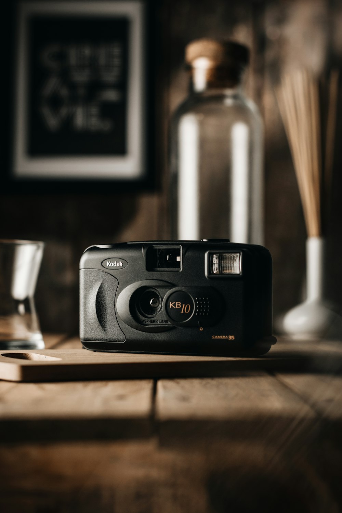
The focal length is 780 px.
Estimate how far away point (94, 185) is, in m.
0.736
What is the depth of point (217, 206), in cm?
70.0
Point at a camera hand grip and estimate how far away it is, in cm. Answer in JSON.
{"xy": [98, 306], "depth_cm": 53.0}
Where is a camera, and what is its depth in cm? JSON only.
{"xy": [176, 297], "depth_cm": 51.4}
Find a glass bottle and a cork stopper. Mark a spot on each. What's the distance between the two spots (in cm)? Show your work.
Glass bottle: pixel (216, 149), depth ≈ 70.1 cm
Cork stopper: pixel (216, 53), depth ≈ 67.5 cm
Difference in the image plane ≈ 8.1 cm
Depth difference = 70.1 - 67.5 = 2.6 cm
Straight-line distance = √(difference in the image plane² + depth difference²) = √(8.1² + 2.6²) = 8.5 cm
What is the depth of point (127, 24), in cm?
74.0
